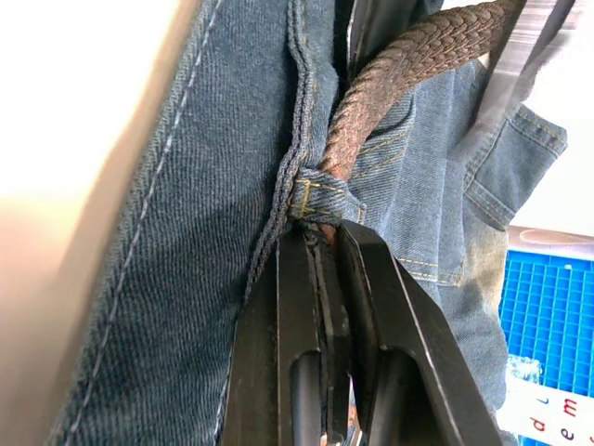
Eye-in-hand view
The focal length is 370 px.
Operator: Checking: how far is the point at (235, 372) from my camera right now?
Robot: 5.6 cm
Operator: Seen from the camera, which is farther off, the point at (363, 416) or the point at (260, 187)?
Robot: The point at (260, 187)
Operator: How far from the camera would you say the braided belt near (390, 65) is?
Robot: 10.2 cm
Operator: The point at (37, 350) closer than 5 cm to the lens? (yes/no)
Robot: No
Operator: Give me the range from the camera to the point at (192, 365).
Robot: 8.1 cm
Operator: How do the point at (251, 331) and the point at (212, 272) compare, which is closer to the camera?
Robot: The point at (251, 331)
